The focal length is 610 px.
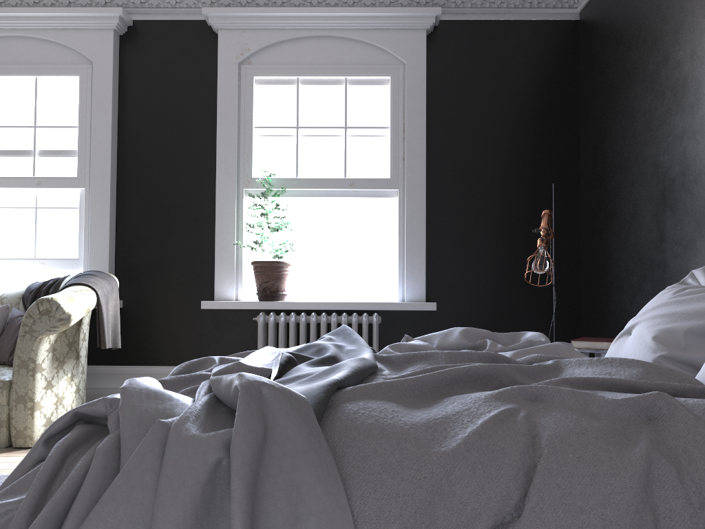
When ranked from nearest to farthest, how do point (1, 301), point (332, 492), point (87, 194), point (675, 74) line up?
point (332, 492) → point (675, 74) → point (1, 301) → point (87, 194)

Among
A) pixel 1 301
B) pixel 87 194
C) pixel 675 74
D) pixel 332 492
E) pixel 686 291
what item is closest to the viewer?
pixel 332 492

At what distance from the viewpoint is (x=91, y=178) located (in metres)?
5.38

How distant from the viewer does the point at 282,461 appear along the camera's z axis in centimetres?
125

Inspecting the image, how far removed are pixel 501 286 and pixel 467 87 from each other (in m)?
1.82

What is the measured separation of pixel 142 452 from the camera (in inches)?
49.4

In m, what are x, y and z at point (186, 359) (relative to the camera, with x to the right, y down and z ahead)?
(-1.48, 0.74, 5.45)

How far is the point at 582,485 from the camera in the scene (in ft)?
4.21

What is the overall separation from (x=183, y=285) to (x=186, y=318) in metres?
0.30

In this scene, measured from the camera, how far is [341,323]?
5074 millimetres

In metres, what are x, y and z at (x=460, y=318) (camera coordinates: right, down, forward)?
(0.96, 0.37, 5.43)

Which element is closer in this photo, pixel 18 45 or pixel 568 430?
pixel 568 430

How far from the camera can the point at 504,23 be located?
5.51 meters

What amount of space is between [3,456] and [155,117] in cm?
317

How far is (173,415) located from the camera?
1401 millimetres

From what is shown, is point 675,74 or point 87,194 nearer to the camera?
point 675,74

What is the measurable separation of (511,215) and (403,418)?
14.0 ft

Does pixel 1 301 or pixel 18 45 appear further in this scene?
pixel 18 45

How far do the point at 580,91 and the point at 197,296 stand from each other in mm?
3893

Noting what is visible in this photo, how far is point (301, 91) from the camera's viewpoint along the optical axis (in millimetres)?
5433

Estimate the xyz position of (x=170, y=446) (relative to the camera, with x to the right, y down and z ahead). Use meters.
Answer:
(-0.37, 0.35, 1.25)

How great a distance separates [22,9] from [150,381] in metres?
5.09

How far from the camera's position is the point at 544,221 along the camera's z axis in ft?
13.5
